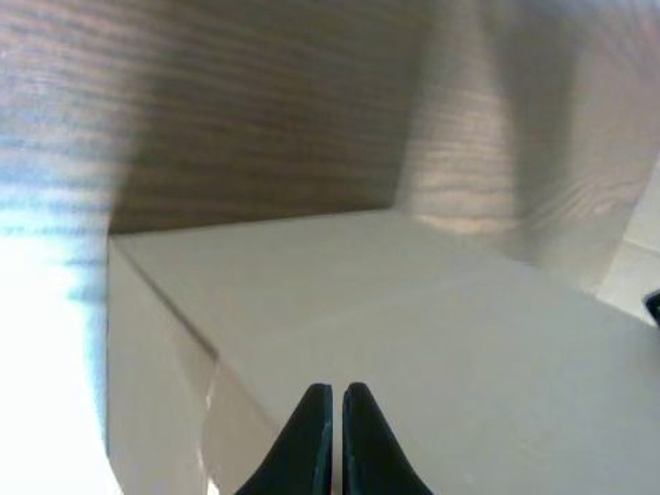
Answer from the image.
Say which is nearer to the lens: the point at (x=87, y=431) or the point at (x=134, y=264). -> The point at (x=134, y=264).
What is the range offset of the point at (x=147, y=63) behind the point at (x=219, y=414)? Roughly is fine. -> 0.06 m.
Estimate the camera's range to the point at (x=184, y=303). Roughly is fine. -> 0.16 m.
